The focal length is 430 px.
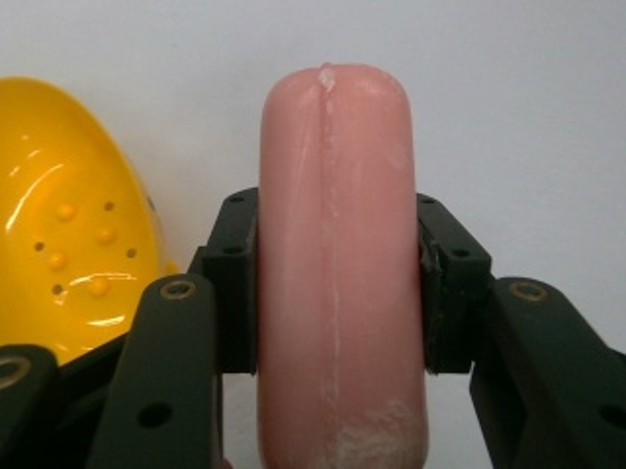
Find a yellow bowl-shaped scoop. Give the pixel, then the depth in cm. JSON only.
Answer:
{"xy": [34, 213], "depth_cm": 17.0}

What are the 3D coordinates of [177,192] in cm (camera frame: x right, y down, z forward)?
(-6.5, -2.0, 20.0)

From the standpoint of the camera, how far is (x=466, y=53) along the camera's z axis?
0.231m

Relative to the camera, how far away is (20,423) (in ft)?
0.162

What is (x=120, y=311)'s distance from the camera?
0.546 feet

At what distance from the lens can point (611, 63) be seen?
23.1 centimetres

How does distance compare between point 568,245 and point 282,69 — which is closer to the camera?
point 568,245

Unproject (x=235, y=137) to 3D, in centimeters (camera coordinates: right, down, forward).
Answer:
(-3.9, -4.8, 21.0)

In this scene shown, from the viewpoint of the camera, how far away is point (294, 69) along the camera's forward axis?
22.4 centimetres

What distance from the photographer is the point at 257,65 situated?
22.4 centimetres

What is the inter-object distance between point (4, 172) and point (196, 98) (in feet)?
0.305

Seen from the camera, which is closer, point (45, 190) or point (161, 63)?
point (45, 190)

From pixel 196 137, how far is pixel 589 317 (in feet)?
0.656

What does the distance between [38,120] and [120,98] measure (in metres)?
0.056

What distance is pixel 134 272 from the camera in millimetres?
169

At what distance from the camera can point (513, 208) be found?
0.671ft

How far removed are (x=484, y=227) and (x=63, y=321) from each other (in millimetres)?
186

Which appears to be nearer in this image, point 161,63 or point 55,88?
point 55,88
